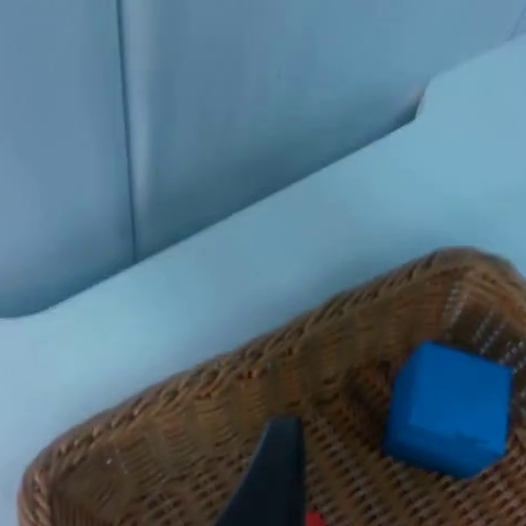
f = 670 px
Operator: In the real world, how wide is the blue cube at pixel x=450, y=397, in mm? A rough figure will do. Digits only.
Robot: 61
